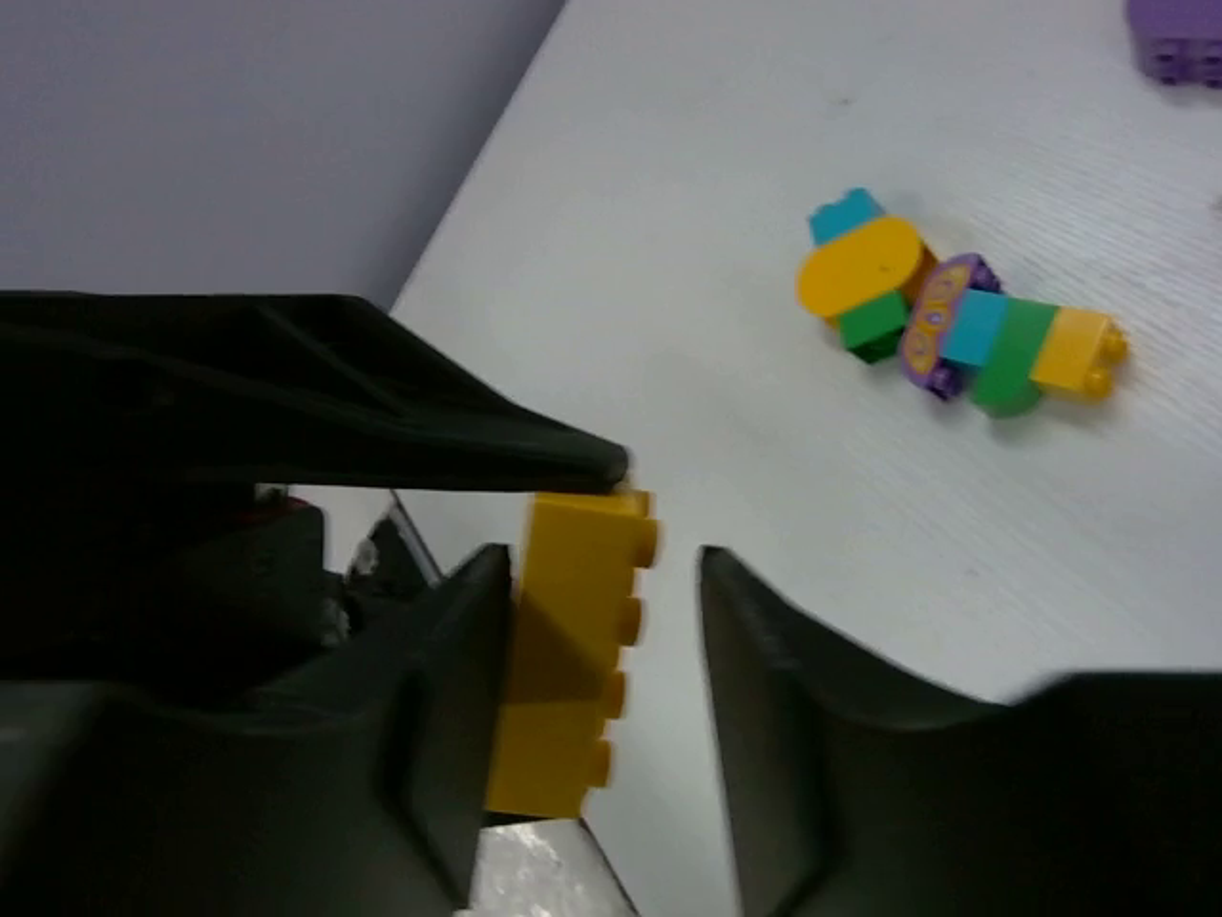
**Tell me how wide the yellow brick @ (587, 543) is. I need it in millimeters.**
19 millimeters

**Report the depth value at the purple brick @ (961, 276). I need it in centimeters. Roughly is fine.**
33 centimeters

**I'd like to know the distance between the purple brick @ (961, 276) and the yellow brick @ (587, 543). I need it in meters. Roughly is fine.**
0.27 meters

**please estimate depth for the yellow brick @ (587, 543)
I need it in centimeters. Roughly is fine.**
13 centimeters

